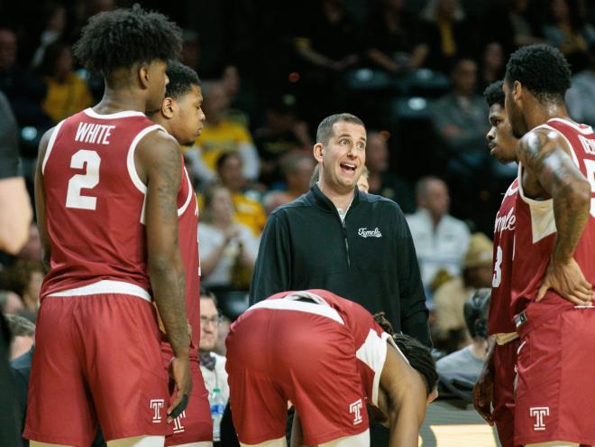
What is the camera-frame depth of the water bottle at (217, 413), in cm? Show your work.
Edge pixels: (218, 386), (218, 441)
Actual span across the view ~ 31.4 cm
Apparent span = 441 - 386 = 55 px
Focal length ~ 2170 px
Depth = focal length * actual span / apparent span = 2170 * 31.4 / 55 = 1238.9 cm
